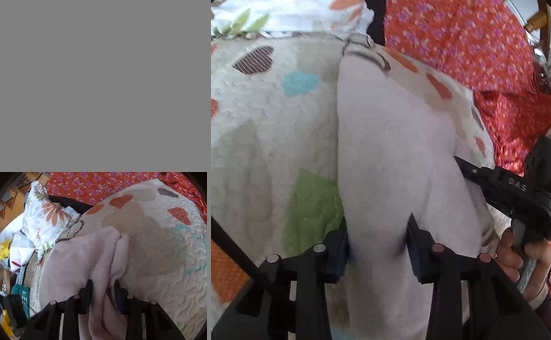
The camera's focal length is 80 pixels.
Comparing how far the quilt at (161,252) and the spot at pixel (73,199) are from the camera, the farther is the spot at pixel (73,199).
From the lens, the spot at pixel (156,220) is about 4.5 inches away.
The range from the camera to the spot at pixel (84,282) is 4.8 inches.
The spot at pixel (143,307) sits 2.5 inches from the camera.
